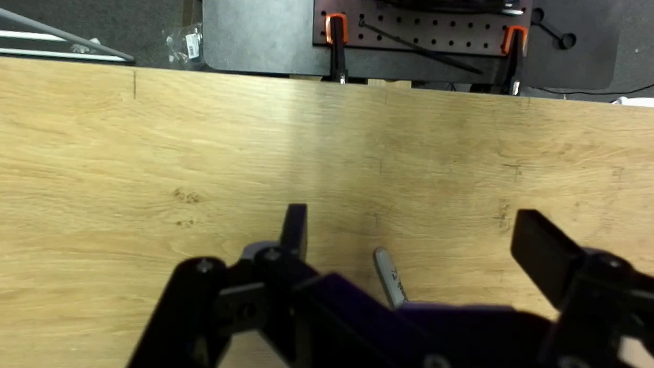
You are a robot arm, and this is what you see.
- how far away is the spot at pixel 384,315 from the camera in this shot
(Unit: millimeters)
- About 84 millimeters from the camera.
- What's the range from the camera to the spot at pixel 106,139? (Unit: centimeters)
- About 35.9 centimeters from the camera.
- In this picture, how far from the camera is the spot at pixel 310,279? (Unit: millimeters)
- Roughly 98 millimeters from the viewpoint.
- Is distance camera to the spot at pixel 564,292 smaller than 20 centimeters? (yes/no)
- yes
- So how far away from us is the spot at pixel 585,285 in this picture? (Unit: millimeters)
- I'd estimate 95 millimeters.
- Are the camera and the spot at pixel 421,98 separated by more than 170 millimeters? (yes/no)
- yes
